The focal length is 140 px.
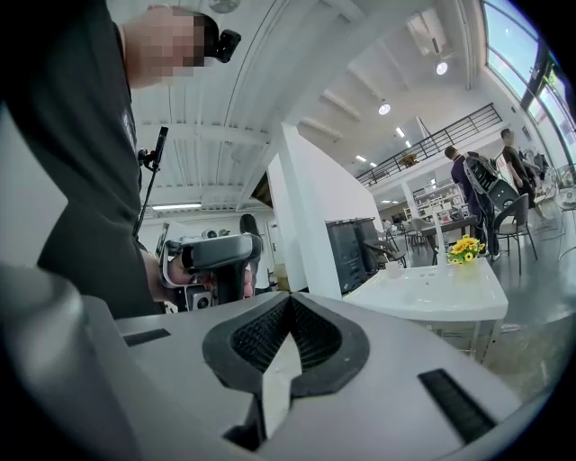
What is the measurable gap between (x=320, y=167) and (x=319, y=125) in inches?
151.05

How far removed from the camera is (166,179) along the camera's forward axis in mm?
2135

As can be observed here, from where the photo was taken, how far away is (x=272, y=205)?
12.217 ft

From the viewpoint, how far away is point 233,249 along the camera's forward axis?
12.8 cm

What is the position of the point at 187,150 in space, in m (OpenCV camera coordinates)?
(-1.655, -1.220, 1.718)

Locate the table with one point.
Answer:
[432,293]

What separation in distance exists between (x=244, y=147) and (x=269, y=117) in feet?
2.285

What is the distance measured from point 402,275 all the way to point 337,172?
3256mm

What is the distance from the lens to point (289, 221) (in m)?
2.266

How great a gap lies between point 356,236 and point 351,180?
2.228 meters

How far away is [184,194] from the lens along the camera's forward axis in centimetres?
262.2

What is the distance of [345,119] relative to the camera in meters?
5.067

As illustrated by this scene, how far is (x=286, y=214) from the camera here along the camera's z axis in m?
2.274

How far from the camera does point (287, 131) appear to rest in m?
1.453

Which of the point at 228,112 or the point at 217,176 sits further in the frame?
the point at 217,176

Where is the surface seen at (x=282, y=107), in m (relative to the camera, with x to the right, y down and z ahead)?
(-0.104, -1.525, 1.416)

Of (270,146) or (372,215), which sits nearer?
(270,146)

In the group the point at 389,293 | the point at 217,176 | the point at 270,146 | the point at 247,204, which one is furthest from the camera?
the point at 247,204
